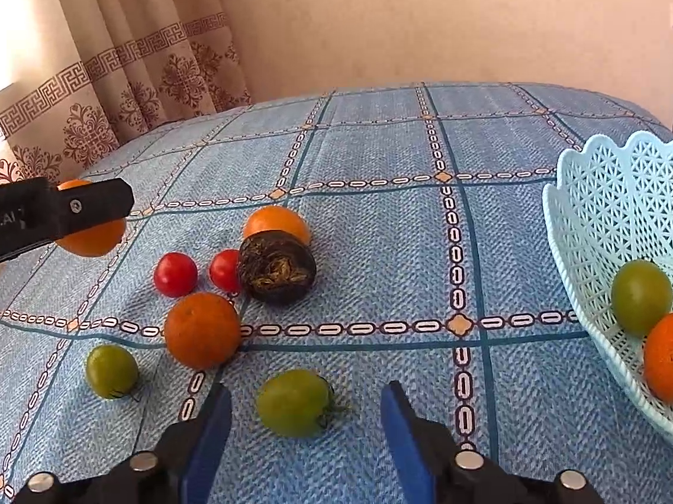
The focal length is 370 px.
Tell me if the green tomato at <295, 399> is wider than 0.06 m. (yes/no)
=> No
Please give distance of the orange at <94, 242> from the green tomato at <295, 399>.
=> 0.11 m
How far is the green fruit at <110, 365> from where the picture was taken?
=> 0.17 m
Estimate how far from the lens the green tomato at <295, 399> is.
=> 0.13 m
